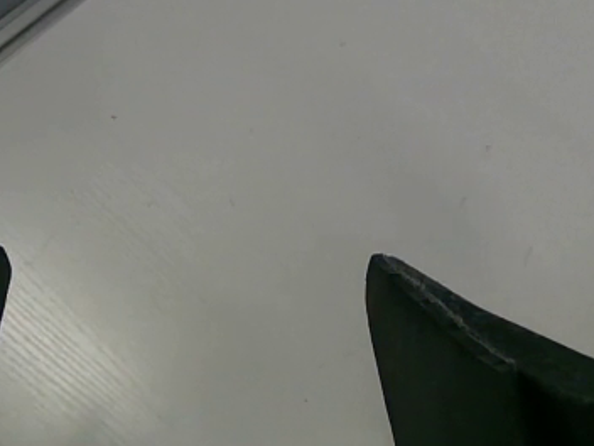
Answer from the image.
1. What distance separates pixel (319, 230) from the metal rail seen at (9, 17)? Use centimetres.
27
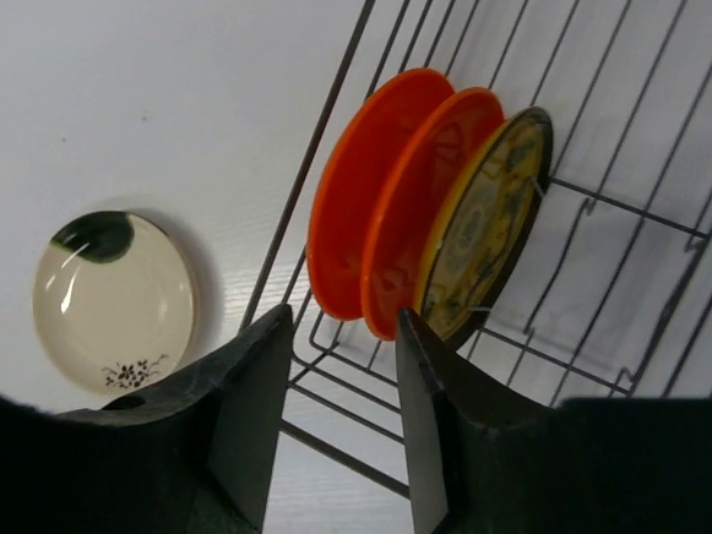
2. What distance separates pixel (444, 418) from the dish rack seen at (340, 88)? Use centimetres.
33
